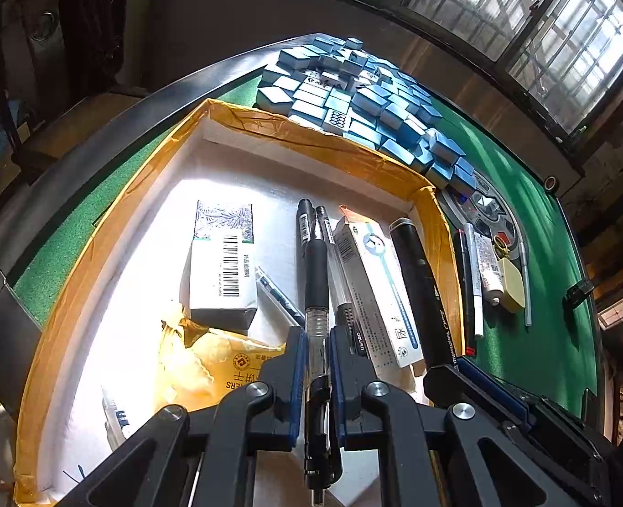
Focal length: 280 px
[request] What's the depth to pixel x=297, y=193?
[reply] About 238 mm.
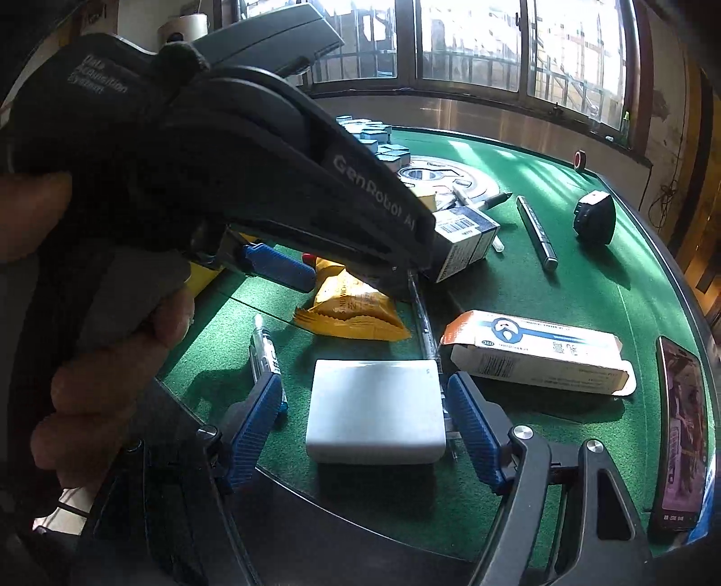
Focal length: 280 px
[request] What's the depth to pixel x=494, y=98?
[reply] About 972 mm.
